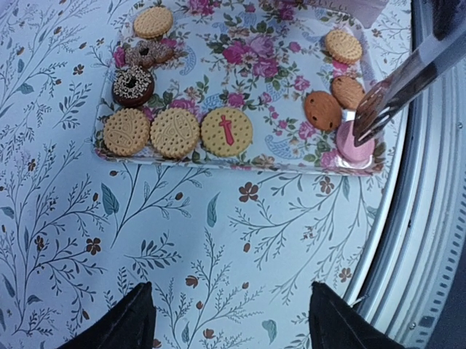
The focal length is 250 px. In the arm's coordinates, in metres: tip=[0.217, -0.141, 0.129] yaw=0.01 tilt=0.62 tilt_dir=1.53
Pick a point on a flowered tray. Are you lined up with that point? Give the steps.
Flowered tray: at (277, 65)
Where the gripper would land, going straight down: (227, 252)
Error right in the image ≈ 0.053 m
Error up in the image ≈ 0.188 m
Image right, in the arm's axes = (cos(yaw), sin(yaw)) = (cos(0.01), sin(0.01)) = (1.000, 0.010)
Image up, in the arm's axes = (-sin(yaw), cos(yaw)) = (-0.010, 1.000)
Move = error right · image right + error up · image up = 0.053 · (1.000, 0.010) + 0.188 · (-0.010, 1.000) = (0.051, 0.189) m
New position = tip + move = (0.217, -0.141) + (0.051, 0.189) = (0.268, 0.048) m
Distance to move = √(0.051² + 0.189²) = 0.196 m
Lined up (within 0.02 m)? 0.196 ≥ 0.02, so no
